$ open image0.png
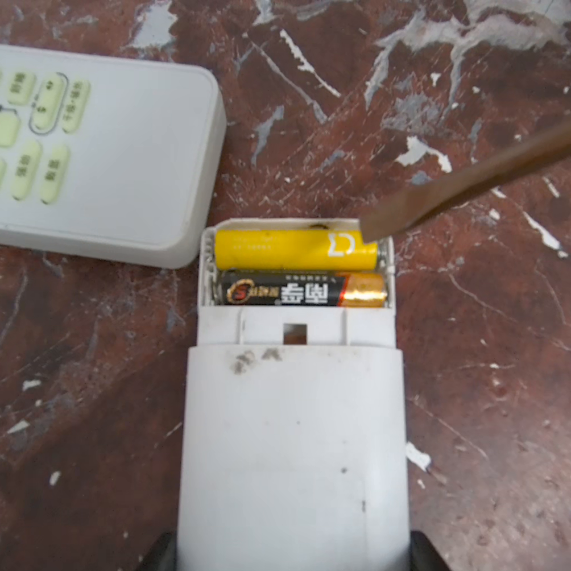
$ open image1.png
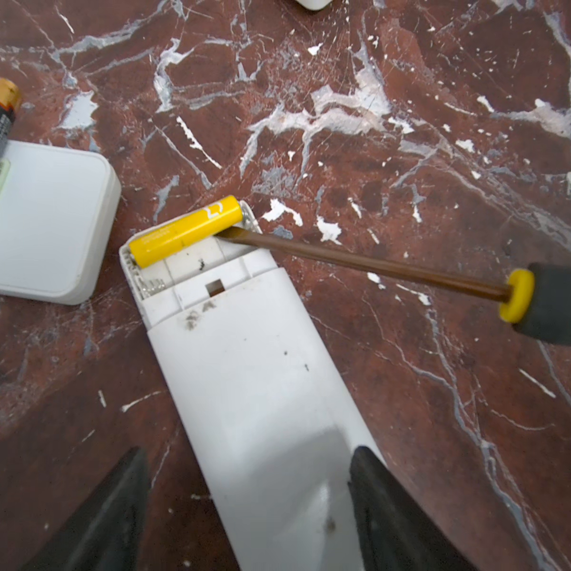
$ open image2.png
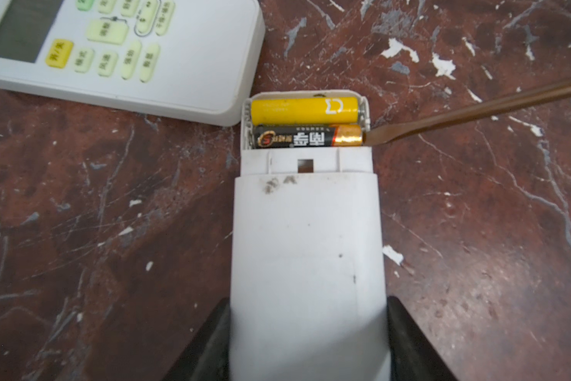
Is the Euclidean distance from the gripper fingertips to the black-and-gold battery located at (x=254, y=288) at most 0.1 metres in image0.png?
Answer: yes
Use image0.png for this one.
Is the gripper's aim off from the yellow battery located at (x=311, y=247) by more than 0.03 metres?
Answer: yes
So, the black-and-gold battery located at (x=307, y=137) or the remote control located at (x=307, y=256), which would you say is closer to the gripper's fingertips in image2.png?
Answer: remote control
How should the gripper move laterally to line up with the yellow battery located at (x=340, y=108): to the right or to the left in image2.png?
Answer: right
